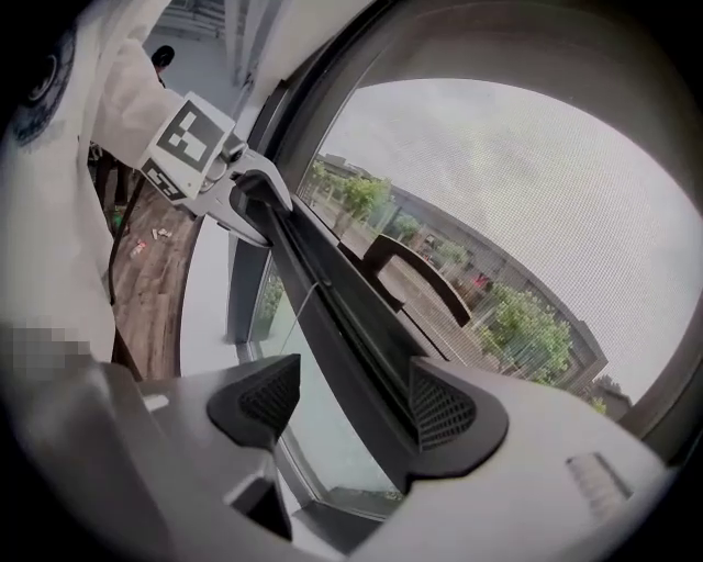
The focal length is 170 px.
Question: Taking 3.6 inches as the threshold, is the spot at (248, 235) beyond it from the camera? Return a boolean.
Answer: True

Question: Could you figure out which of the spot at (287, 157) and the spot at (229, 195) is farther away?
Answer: spot at (287, 157)

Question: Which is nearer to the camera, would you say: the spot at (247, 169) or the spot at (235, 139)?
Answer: spot at (235, 139)

